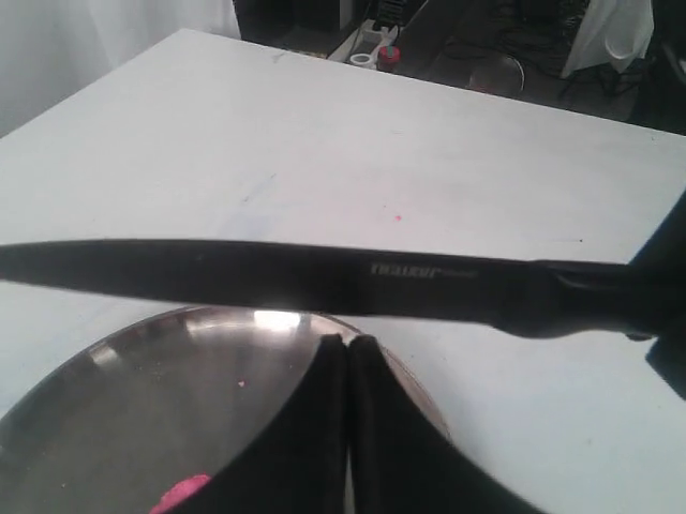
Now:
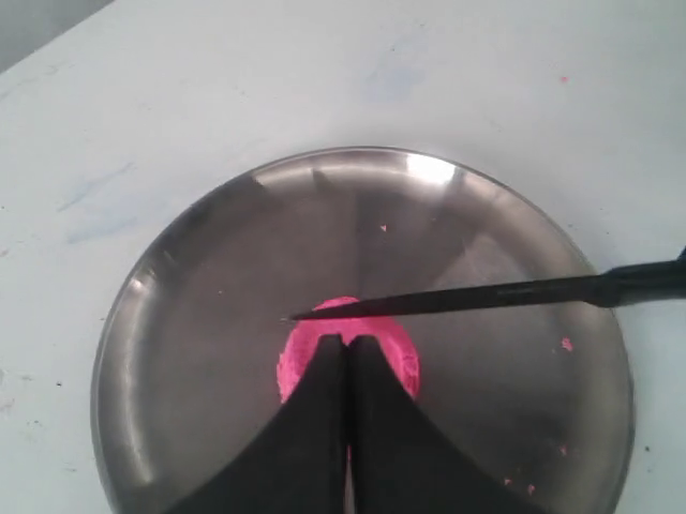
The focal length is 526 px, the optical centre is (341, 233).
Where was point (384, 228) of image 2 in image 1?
[241, 384]
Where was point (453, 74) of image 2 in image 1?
[296, 216]
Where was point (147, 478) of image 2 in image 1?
out of view
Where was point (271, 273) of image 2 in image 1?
[119, 456]
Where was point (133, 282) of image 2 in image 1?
out of view
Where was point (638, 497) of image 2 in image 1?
out of view
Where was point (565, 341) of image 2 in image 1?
hidden
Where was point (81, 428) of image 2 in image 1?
out of view
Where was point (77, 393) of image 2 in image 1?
out of view
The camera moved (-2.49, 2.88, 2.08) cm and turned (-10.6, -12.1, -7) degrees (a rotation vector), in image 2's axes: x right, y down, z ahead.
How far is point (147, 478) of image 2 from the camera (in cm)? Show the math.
In image 1: out of view, so can't triangulate
Depth ≈ 24.5 cm
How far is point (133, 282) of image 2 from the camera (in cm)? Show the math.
In image 1: out of view, so can't triangulate
Depth ≈ 30.3 cm
